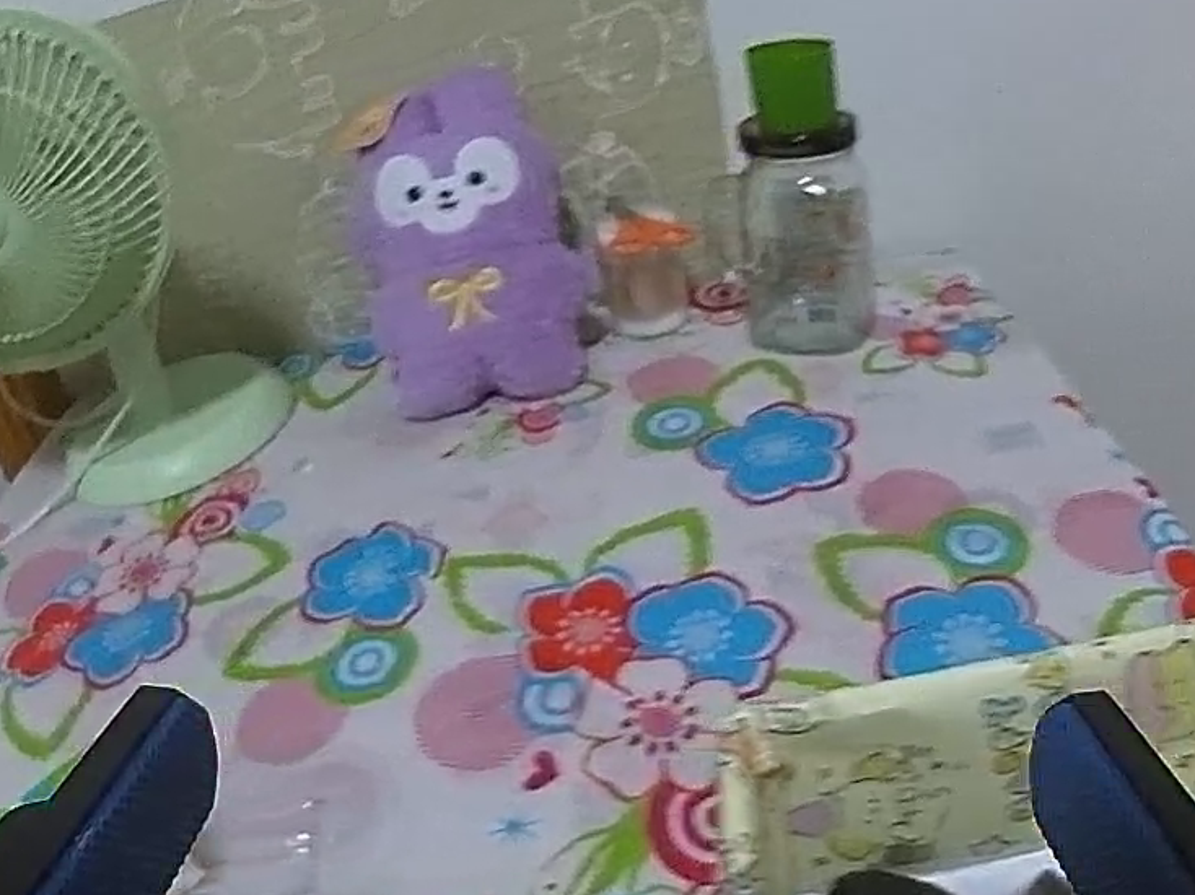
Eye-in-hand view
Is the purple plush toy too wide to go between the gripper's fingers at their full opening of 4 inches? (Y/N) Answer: Y
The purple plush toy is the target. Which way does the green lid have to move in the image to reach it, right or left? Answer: left
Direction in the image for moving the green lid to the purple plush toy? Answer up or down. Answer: down
